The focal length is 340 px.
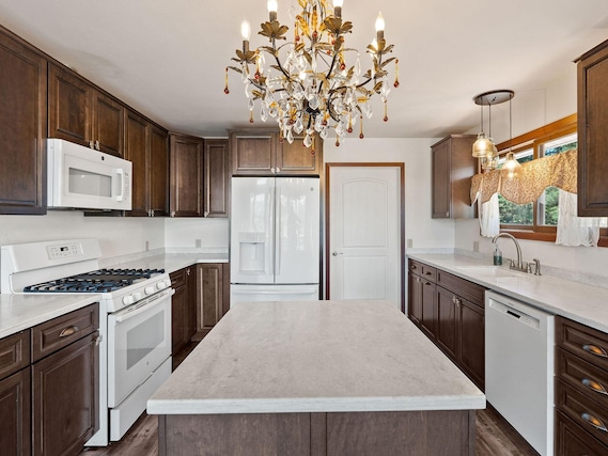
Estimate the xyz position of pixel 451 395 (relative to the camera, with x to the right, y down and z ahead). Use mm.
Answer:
(390, 443, 871)

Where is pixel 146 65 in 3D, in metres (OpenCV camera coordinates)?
(-1.07, -1.11, 2.34)

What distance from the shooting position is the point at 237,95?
281 cm

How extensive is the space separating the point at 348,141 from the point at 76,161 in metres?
2.92

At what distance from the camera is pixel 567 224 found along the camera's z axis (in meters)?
2.29

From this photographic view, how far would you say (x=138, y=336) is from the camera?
234 cm

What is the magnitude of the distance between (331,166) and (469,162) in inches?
61.7

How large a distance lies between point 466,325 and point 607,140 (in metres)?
1.60

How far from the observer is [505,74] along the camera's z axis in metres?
2.34

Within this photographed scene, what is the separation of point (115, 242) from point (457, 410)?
10.9ft

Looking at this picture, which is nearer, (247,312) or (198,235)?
(247,312)

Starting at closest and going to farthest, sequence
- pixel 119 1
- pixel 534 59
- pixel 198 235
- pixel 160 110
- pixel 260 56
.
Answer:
pixel 260 56 < pixel 119 1 < pixel 534 59 < pixel 160 110 < pixel 198 235

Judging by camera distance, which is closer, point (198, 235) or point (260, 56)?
point (260, 56)

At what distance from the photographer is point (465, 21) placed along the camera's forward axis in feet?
5.73

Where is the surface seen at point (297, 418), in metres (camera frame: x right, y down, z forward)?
(-0.02, 0.51, 0.91)

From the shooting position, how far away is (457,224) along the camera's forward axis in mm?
4090

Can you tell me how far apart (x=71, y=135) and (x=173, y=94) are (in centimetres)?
94

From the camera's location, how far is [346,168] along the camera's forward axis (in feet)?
13.8

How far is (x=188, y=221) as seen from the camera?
4.29 m

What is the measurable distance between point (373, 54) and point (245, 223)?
2.45 meters

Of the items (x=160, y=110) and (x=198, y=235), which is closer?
(x=160, y=110)

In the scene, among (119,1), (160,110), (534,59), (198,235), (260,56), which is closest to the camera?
(260,56)

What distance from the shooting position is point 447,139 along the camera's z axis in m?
3.61
